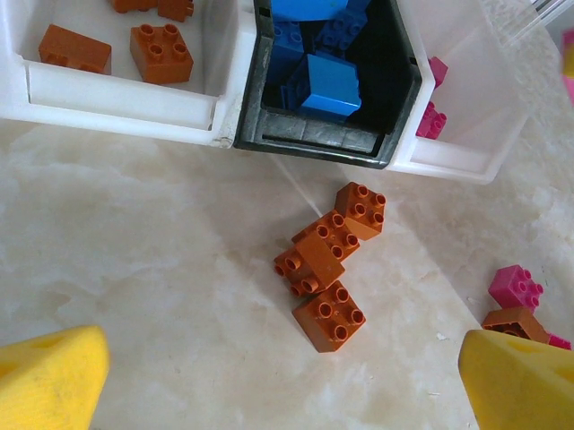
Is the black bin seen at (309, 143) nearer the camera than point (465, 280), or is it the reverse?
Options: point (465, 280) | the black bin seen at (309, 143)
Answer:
the black bin seen at (309, 143)
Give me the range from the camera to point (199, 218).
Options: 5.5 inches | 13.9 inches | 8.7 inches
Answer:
8.7 inches
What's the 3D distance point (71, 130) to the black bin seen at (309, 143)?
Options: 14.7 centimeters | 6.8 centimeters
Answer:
14.7 centimeters
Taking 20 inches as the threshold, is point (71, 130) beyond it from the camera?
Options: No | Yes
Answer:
No
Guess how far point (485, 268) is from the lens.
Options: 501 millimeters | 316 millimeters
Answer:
316 millimeters
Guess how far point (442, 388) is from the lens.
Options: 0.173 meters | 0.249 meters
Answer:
0.249 meters
